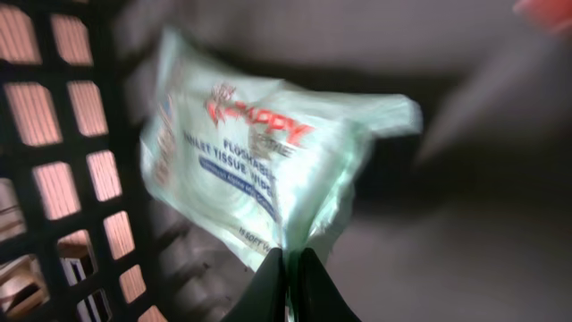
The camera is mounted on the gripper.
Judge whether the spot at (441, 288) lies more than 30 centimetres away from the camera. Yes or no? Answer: No.
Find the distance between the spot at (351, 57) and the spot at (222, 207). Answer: 8.6 centimetres.
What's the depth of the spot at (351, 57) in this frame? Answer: 12.1 centimetres.
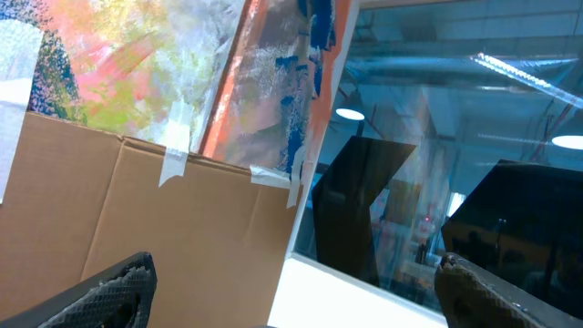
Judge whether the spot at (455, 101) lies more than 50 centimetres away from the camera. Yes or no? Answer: Yes.
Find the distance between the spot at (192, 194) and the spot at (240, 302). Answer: 37.9 centimetres.
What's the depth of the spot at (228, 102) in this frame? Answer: 66.0 centimetres.
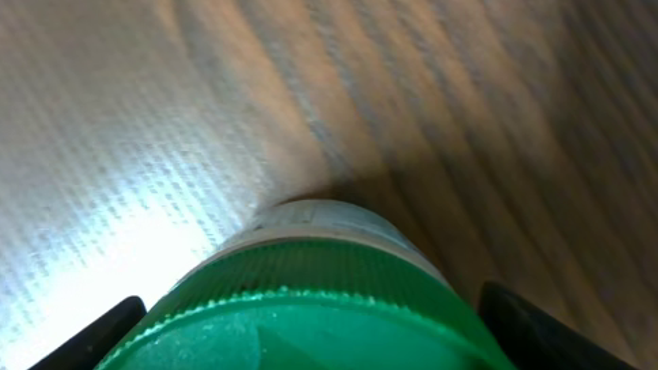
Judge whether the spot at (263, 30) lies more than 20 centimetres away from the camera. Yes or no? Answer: No.
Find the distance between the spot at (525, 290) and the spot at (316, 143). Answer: 7.5 centimetres.
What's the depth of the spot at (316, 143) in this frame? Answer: 13.1 centimetres.
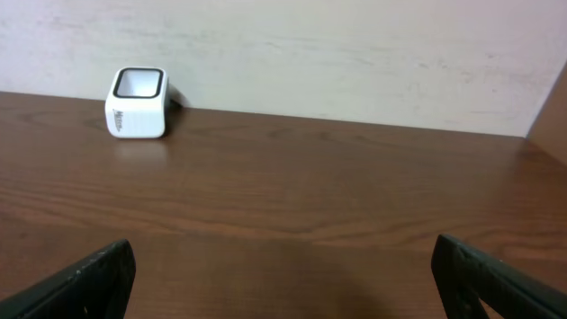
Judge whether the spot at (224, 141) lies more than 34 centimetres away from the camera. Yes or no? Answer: Yes.
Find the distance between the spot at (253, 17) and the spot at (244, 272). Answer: 43.7 centimetres.
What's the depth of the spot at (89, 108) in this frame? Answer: 55.9 centimetres.
